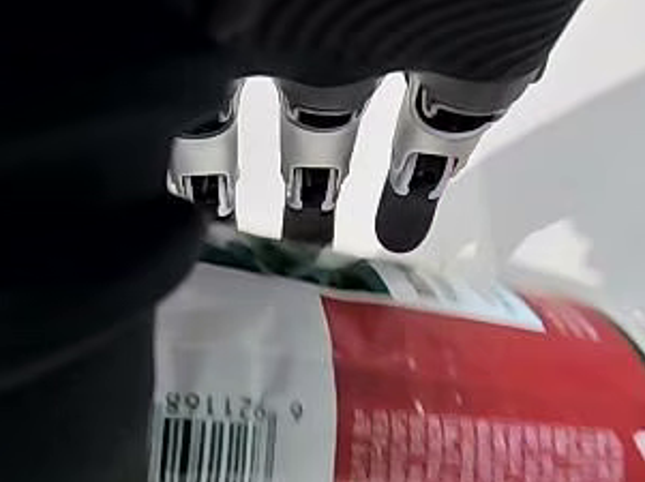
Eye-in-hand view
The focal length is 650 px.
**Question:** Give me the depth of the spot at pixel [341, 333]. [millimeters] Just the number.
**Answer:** 87

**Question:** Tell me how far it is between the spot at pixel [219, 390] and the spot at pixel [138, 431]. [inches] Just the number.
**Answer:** 0.6

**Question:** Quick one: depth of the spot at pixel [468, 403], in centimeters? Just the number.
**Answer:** 9.0

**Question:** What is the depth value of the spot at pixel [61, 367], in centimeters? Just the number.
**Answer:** 5.2

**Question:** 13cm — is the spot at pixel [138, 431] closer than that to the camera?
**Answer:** yes

